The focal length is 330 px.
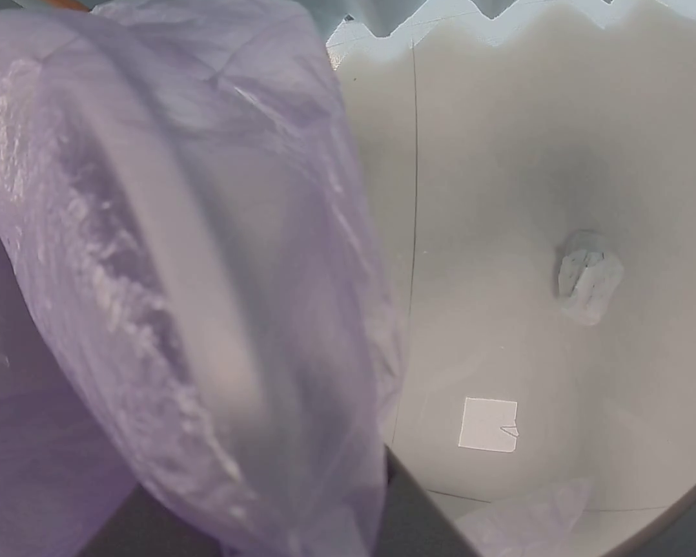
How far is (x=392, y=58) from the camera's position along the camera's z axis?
542 mm

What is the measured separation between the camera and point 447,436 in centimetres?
46.5

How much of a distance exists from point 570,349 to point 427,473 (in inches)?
9.94

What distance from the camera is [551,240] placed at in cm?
43.1

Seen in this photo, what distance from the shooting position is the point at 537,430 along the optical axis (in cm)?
41.9

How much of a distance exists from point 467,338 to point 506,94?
1.203 feet

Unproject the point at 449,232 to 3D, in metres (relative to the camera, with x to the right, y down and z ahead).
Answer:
(0.150, -0.062, 0.489)

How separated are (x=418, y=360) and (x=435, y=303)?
8.4 centimetres

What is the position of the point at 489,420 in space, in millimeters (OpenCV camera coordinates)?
(192, 194, 446)

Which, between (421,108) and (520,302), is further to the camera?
(421,108)

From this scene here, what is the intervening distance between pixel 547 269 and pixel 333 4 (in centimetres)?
58.6

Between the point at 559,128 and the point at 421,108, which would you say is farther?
the point at 421,108

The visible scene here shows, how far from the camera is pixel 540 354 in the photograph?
43.0 cm

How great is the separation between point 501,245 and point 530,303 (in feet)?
0.285

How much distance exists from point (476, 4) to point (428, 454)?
0.718 m

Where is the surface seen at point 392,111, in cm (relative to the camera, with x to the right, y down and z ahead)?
(8.6, -28.3, 53.7)

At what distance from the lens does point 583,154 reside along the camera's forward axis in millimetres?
413

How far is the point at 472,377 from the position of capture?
463 millimetres

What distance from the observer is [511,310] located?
44.9 centimetres

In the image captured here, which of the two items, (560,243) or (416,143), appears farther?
(416,143)

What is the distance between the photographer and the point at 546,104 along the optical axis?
432mm
